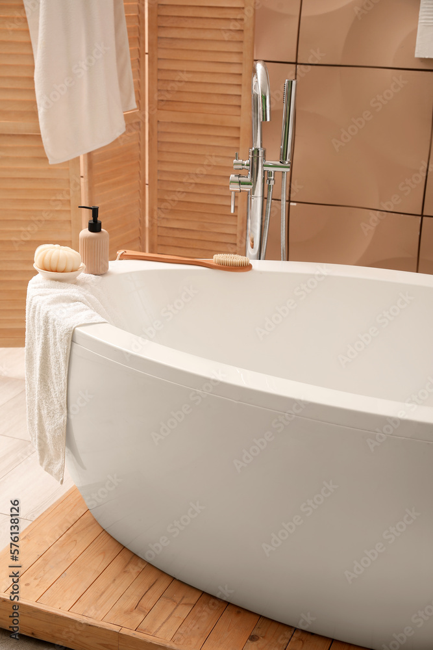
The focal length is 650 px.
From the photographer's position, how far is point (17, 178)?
2.57m

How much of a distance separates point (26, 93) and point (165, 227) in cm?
83

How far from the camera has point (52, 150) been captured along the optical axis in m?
2.38

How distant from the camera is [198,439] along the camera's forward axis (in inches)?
50.8

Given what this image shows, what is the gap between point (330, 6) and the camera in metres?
2.50

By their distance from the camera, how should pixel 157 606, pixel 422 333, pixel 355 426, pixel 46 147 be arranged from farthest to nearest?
pixel 46 147 → pixel 422 333 → pixel 157 606 → pixel 355 426

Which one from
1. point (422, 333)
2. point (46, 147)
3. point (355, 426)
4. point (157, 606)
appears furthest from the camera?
point (46, 147)

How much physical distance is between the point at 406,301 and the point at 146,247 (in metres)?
1.44

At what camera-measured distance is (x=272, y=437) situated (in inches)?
47.4

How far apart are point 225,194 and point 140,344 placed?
160 cm

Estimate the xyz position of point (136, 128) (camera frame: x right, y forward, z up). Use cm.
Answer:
(-35, 283, 86)

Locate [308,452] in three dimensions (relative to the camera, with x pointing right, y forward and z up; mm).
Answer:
(168, 1181, -231)

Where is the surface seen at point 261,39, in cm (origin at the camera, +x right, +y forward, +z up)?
(18, 263, 116)

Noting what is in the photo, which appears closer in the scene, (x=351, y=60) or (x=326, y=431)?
(x=326, y=431)

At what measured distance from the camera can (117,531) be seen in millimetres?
1618

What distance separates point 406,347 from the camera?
1959mm

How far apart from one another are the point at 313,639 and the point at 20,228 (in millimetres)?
1912

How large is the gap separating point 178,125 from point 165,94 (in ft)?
0.46

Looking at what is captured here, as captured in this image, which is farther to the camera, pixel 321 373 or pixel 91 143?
pixel 91 143

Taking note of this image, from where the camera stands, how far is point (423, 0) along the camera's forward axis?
237cm

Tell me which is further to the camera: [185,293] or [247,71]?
[247,71]

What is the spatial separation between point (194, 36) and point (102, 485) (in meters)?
1.97

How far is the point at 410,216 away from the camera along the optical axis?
2615 millimetres
